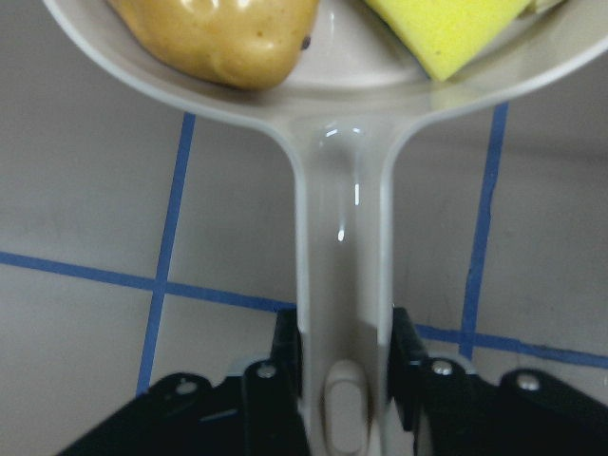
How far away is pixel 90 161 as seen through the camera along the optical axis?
14.13 inches

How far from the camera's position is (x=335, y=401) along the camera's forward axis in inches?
5.92

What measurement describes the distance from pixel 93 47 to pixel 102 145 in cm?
23.7

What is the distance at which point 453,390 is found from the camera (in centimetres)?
10.2

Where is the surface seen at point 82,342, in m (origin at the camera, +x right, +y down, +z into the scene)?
(-0.183, 0.092, 0.353)

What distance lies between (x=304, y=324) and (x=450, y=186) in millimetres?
225

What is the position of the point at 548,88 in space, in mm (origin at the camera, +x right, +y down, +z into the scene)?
(177, -103, 331)

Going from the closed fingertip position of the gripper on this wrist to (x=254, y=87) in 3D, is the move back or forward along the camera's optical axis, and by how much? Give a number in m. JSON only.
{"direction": "forward", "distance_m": 0.019}

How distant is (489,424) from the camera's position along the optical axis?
8.6 centimetres

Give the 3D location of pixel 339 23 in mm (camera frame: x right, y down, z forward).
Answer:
(11, -82, 179)

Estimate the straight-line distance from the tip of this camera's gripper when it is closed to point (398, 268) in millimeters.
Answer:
183

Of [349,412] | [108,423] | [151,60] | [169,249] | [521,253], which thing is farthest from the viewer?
[169,249]

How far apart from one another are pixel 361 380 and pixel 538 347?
0.229 metres

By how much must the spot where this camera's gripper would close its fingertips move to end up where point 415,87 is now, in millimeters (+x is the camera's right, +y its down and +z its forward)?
(29, -93, 15)

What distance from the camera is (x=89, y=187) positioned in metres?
0.358

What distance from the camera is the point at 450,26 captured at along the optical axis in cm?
16.5

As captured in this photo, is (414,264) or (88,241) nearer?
(414,264)

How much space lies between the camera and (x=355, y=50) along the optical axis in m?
0.180

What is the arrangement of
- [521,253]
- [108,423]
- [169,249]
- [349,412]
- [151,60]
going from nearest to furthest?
[108,423] → [349,412] → [151,60] → [521,253] → [169,249]

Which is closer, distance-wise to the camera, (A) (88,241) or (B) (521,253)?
(B) (521,253)

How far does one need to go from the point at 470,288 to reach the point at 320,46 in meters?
0.221

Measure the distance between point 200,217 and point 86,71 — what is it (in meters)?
0.155

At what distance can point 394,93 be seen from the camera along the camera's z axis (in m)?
0.174

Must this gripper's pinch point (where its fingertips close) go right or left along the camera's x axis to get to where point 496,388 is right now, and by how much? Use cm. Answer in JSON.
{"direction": "right", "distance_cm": 3.3}

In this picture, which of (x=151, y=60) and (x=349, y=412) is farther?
(x=151, y=60)

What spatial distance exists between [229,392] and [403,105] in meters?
0.111

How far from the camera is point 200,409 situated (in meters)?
0.103
